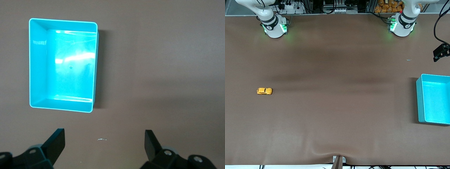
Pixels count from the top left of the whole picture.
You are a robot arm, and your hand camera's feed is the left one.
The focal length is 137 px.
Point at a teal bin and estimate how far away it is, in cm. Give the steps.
Location: (32, 63)
Endpoints: (58, 109), (64, 20)
Span in pixels = sqrt((64 - 58)^2 + (109 - 20)^2) = 89 px
Actual span: about 32.4 cm
Depth = focal length * actual span / span in pixels = 137 * 32.4 / 89 = 49.9 cm
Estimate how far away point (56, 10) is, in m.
0.56
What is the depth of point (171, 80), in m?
0.58
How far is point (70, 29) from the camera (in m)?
0.55
